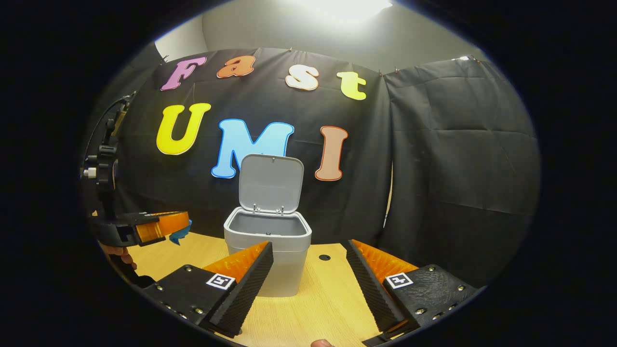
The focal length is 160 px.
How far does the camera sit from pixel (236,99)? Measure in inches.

~22.7 in

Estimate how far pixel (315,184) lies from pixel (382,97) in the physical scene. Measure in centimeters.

~74.5 cm

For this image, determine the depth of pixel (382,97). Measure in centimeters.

~76.0 cm

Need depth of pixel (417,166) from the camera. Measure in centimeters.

~61.4 cm

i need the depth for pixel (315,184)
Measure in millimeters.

~739 mm

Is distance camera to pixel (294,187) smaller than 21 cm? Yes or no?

no

